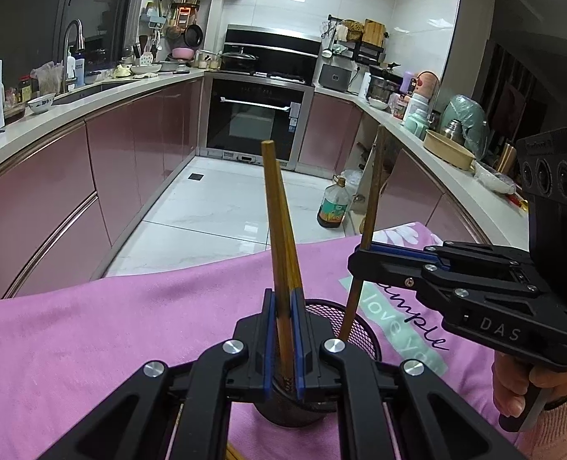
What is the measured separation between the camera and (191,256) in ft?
4.158

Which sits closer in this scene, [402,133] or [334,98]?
[402,133]

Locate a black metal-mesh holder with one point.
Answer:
[357,328]

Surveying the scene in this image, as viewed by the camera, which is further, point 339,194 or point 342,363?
point 339,194

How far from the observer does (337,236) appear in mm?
1633

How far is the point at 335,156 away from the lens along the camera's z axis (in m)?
2.108

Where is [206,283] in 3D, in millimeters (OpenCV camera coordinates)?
(-88, 61, 283)

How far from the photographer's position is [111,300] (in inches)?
8.92

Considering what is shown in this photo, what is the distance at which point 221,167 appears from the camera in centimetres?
209.0

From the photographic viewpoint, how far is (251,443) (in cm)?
16.0

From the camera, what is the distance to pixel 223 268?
30.1 cm

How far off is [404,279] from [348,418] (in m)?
0.091

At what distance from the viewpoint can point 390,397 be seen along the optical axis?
62mm

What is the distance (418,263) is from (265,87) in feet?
6.657

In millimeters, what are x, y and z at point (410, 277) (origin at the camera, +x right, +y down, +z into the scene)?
(66, 25, 122)

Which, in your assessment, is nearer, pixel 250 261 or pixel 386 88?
pixel 250 261

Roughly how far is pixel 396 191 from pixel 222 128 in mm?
1573
